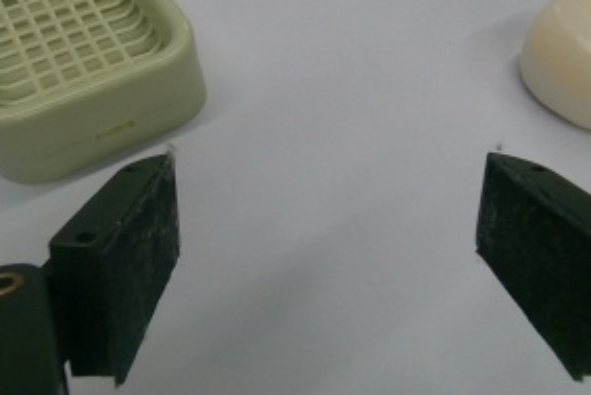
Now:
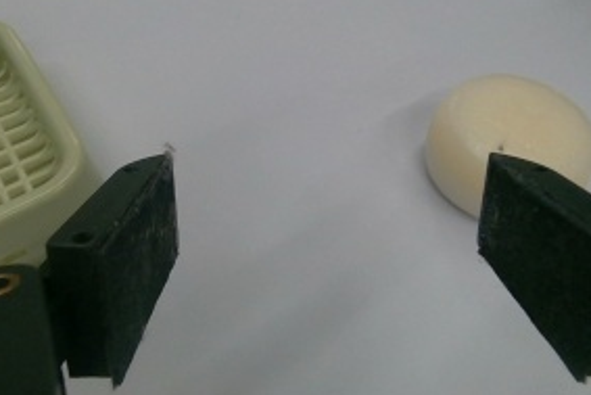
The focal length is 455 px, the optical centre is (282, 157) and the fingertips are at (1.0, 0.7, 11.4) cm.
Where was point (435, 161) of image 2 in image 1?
[533, 70]
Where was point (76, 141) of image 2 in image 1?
[183, 20]
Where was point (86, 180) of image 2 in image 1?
[190, 62]
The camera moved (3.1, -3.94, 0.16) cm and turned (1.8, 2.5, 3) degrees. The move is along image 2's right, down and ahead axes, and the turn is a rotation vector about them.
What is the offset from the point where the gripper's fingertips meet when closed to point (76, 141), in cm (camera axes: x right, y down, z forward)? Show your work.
In image 1: (183, 20)
Lens distortion: small
Corrected for the turn = (183, 20) rotated by (-1.8, -2.5, -3) degrees = (156, 40)
Parallax in y = 40 - 141 = -101 px
Pixels from centre = 40 - 157 = -117 px
Depth = (focal length * move down - pixels from centre * move ahead) / parallax = (455 * (-3.94) - (-117) * 0.16) / (-101) = (-1792.7 - (-18.72)) / (-101) = -1773.98 / (-101) = 17.6 cm
Right of the camera = (x - centre x) * depth / focal length = (76 - 282) * 17.6 / 455 = -8.0 cm
Down from the camera = (y - centre y) * depth / focal length = (141 - 157) * 17.6 / 455 = -0.6 cm
From the fingertips = (right, down, depth) - fingertips = (-8.0, -0.6, 17.6) - (1.0, 0.7, 11.4) = (-9.0, -1.3, 6.2) cm
Would the fingertips close on that exact spot? no
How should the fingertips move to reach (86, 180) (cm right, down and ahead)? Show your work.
In image 1: (190, 62)
Lens distortion: small
Corrected for the turn = (190, 62) rotated by (-1.8, -2.5, -3) degrees = (165, 81)
Parallax in y = 81 - 180 = -99 px
Pixels from centre = 81 - 157 = -76 px
Depth = (focal length * move down - pixels from centre * move ahead) / parallax = (455 * (-3.94) - (-76) * 0.16) / (-99) = (-1792.7 - (-12.16)) / (-99) = -1780.54 / (-99) = 18.0 cm
Right of the camera = (x - centre x) * depth / focal length = (86 - 282) * 18.0 / 455 = -7.8 cm
Down from the camera = (y - centre y) * depth / focal length = (180 - 157) * 18.0 / 455 = 0.9 cm
From the fingertips = (right, down, depth) - fingertips = (-7.8, 0.9, 18.0) - (1.0, 0.7, 11.4) = (-8.8, 0.2, 6.6) cm
Would the fingertips close on that exact spot? no
